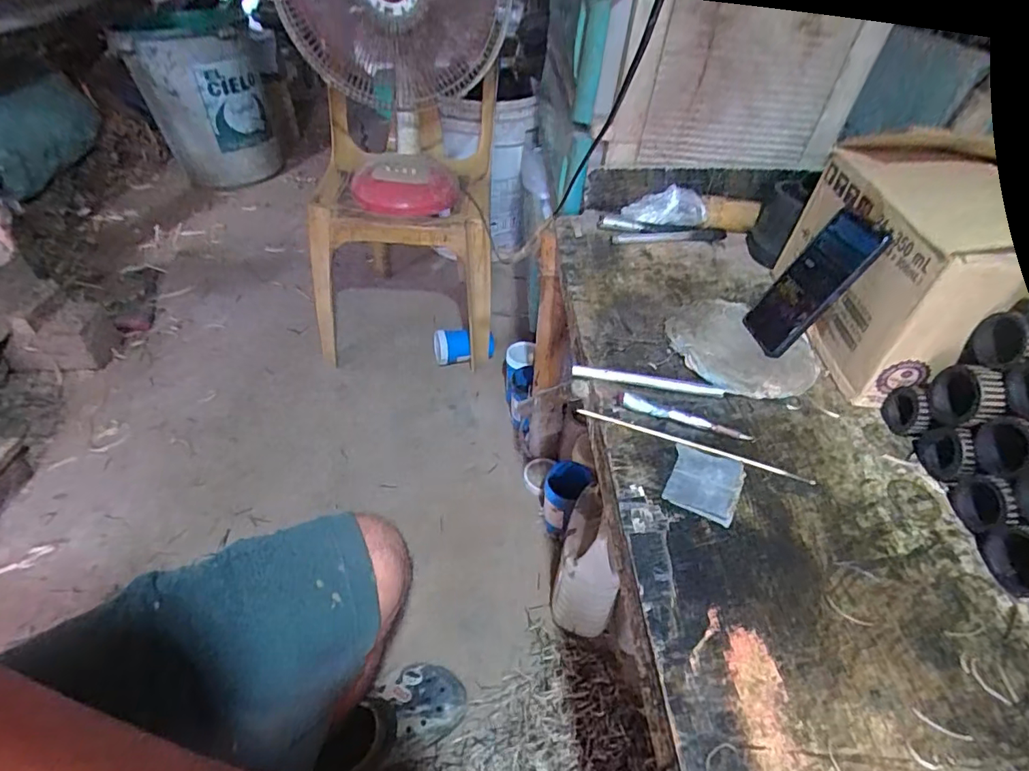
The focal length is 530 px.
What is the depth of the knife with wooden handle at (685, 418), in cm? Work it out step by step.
Edge pixels: (617, 397), (750, 442)
Actual span across the view ≈ 14.3 cm
Span in pixels = √((750 - 617)² + (442 - 397)²) = 140 px
Distance = focal length · actual span / span in pixels = 530 · 14.3 / 140 = 54.1 cm
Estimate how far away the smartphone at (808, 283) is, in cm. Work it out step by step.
Edge pixels: (873, 223), (758, 345)
Actual span across the view ≈ 18.9 cm
Span in pixels = √((873 - 758)² + (345 - 223)²) = 168 px
Distance = focal length · actual span / span in pixels = 530 · 18.9 / 168 = 59.6 cm
